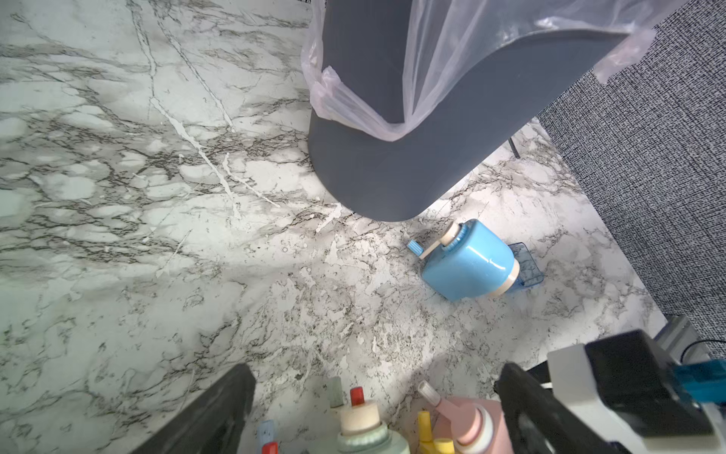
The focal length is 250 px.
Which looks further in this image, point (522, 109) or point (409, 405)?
point (409, 405)

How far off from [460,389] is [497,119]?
242 millimetres

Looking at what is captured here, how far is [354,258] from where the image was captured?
0.27 metres

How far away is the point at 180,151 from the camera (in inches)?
9.62

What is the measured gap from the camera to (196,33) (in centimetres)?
30.8

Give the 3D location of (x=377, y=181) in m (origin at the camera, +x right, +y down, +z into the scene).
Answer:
(0.006, -0.046, 0.247)

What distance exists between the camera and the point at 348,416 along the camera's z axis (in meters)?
0.15

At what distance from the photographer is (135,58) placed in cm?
26.4

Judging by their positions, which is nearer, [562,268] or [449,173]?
[449,173]

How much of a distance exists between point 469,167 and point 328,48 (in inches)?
6.21

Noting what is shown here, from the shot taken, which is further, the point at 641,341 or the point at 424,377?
the point at 424,377

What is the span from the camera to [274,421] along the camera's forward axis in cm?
19.3

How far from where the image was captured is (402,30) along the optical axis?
0.13 metres

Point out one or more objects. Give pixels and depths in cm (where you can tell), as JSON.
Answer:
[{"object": "see-through blue tray", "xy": [528, 267]}, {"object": "bright blue sharpener", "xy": [467, 267], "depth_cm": 24.8}]

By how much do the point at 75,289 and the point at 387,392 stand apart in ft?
0.82

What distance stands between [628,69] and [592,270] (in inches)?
15.91

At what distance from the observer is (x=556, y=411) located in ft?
0.23

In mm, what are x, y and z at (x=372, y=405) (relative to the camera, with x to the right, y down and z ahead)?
(1, 103, 161)
